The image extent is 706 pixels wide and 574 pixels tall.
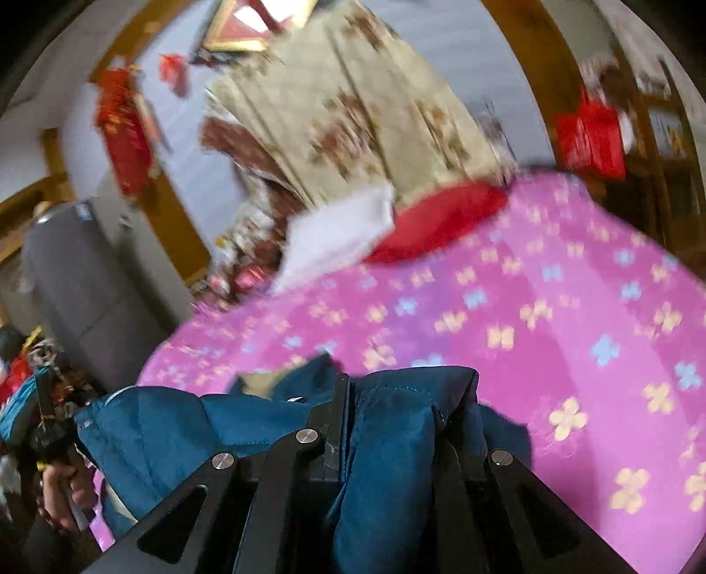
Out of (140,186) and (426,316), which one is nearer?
(426,316)

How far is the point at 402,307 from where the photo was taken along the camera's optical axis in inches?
17.16

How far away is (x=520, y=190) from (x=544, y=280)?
43.7 centimetres

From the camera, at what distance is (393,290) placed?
497 mm

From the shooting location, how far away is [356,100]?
2.461 feet

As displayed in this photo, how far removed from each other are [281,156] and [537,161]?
106.1 cm

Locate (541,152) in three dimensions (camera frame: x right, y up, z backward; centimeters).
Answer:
(79.6, 69.2, -81.4)

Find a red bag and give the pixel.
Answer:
(589, 132)

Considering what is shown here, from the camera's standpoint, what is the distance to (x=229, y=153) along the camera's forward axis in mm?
883

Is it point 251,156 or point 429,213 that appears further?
point 251,156

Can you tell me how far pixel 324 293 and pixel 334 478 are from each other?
0.577 metres

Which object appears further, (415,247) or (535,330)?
(415,247)

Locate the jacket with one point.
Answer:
(397, 424)

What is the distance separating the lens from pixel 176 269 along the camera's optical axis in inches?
55.55

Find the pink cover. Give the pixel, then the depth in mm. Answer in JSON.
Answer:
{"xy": [551, 309], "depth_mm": 277}

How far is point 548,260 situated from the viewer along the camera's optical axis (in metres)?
0.352

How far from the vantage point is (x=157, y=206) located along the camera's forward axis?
118.0cm

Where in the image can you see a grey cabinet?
(88, 287)

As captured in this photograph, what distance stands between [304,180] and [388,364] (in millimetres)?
857

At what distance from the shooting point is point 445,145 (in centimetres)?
67.4

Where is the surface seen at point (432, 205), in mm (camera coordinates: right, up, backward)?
(192, 272, -629)
